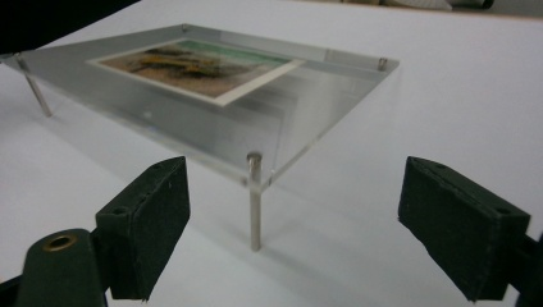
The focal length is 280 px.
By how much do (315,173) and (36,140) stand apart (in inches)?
11.14

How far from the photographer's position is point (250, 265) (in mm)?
165

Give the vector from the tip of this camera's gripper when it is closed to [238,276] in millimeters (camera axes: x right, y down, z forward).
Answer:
(-27, 65, 49)

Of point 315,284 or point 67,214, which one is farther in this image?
point 67,214

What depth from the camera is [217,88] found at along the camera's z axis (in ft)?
0.72

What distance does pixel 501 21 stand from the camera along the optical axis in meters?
0.33

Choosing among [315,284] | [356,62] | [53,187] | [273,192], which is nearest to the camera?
[315,284]

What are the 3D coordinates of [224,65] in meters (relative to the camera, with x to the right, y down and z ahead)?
(-0.044, -0.083, 0.263)

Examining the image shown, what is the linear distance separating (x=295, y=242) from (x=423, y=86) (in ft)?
0.65

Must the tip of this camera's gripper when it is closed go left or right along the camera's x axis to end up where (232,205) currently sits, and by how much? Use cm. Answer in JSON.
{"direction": "left", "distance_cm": 3.6}

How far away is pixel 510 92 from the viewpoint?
241 mm

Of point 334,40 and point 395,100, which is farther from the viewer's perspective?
point 334,40

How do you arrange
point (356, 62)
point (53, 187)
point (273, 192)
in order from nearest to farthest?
point (273, 192) → point (53, 187) → point (356, 62)

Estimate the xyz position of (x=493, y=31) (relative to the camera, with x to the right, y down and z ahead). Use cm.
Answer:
(25.6, -14.0, 31.8)

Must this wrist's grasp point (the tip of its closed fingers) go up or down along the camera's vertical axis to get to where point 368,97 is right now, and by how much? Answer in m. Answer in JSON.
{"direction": "up", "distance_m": 0.059}

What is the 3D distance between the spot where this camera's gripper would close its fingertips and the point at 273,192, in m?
0.09

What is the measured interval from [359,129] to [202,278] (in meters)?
0.16

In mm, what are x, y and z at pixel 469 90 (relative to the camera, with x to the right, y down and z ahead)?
(180, -57, 251)

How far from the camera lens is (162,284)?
16.3 cm

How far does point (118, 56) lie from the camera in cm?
28.3

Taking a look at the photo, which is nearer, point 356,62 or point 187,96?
point 187,96

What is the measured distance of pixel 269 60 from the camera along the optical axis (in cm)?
28.4

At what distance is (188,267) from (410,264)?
0.13m

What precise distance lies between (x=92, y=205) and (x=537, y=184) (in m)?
0.31

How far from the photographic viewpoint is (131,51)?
0.30 m

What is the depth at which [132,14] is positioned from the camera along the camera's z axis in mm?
534

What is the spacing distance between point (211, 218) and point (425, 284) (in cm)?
13.3
